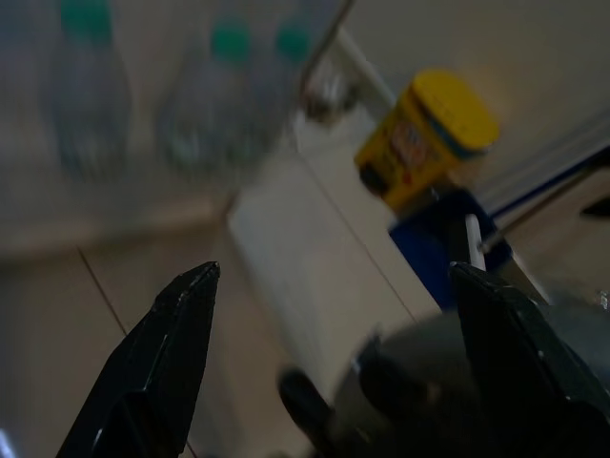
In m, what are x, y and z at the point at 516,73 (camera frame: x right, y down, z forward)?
(0.499, -0.372, 0.899)

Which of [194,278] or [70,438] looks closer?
[70,438]

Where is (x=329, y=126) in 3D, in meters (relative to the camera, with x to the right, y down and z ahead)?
(0.069, -0.309, 1.134)

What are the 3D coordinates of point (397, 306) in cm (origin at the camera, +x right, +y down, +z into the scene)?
(23.0, 19.1, 95.7)

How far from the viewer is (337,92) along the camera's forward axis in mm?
1092

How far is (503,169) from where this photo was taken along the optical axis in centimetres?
101.0

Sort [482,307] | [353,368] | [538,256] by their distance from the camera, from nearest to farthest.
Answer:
[482,307], [353,368], [538,256]

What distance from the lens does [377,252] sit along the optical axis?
1.01 meters

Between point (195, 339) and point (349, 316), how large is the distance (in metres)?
0.83

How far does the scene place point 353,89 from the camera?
3.783 ft

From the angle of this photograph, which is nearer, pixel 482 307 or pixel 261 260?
pixel 482 307

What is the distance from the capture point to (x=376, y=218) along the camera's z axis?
1059mm

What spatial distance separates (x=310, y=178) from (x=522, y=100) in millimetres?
551

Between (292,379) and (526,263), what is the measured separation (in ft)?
2.44

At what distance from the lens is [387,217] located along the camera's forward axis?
107.8cm

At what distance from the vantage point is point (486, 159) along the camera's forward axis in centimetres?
102.4

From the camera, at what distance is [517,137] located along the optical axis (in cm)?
95.7

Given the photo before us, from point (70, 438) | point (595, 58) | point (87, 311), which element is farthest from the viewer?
point (595, 58)

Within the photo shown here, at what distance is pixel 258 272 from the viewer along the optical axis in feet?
2.76

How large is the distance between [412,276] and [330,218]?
10.61 inches

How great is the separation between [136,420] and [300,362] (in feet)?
2.50

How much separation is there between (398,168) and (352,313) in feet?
1.30

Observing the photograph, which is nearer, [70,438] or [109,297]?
[70,438]
